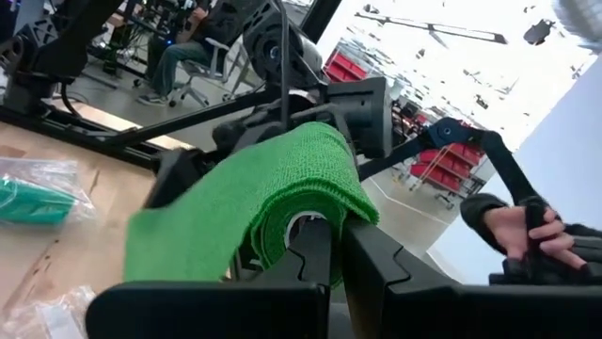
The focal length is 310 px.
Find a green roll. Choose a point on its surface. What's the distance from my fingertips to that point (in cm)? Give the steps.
Where the fingertips would meet: at (331, 225), depth ≈ 11.0 cm
Green roll: at (36, 205), depth ≈ 34.4 cm
Ahead = object depth − fingertip depth = 34.4 − 11.0 = 23.4 cm
Right of the fingertips ≈ -31.5 cm
Down from the fingertips ≈ 1.9 cm
Distance = √(ahead² + right² + down²) = √(23.4² + (-31.5)² + 1.9²) = 39.3 cm
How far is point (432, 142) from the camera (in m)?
0.607
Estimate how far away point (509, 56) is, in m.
3.838
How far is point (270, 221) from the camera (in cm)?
10.5
